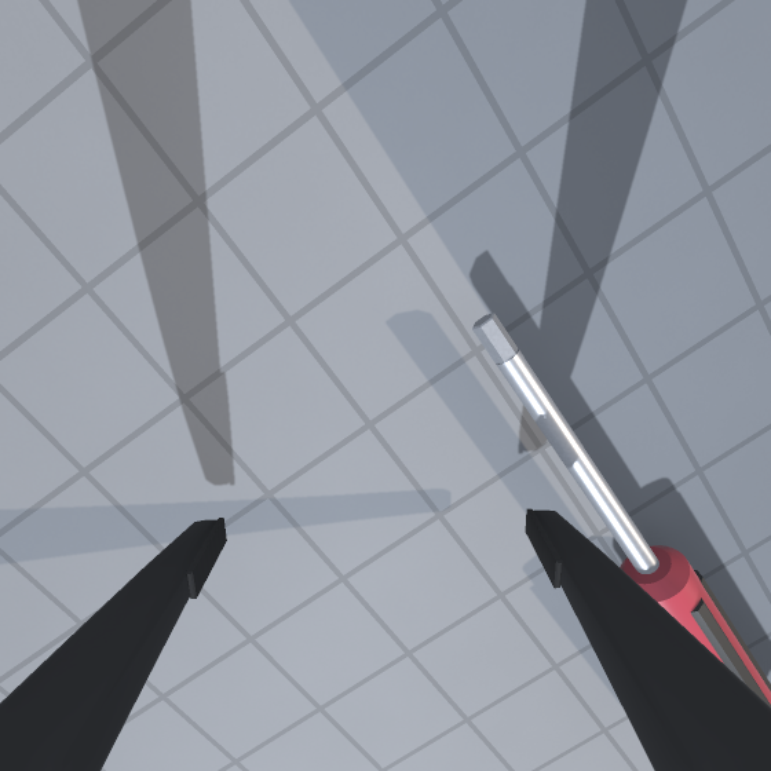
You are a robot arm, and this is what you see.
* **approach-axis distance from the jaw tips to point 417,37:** 0.5 inches.
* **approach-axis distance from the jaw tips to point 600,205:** 0.6 inches.
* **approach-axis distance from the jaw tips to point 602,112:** 0.6 inches.
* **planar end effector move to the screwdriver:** Right: 2.6 inches, then down: 0.5 inches.
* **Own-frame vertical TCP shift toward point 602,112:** Up.
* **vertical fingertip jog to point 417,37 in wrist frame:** Up: 4.1 inches.
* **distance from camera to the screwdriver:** 4.7 inches.
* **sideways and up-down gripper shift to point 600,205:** Right: 2.0 inches, then up: 2.8 inches.
